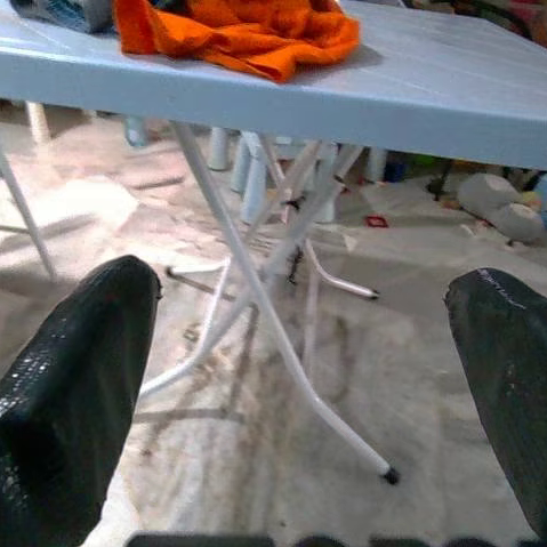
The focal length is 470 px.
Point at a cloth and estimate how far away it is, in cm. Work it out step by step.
Position in the image: (263, 39)
Endpoints: (121, 41), (359, 41)
Size in the image = 359 − 121 = 238 px
Real size ≈ 22.4 cm
Depth = focal length × real size ÷ size in the image = 470 × 22.4 ÷ 238 = 44.2 cm
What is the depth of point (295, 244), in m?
0.73
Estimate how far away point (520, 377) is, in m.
0.07
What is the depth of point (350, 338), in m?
1.18
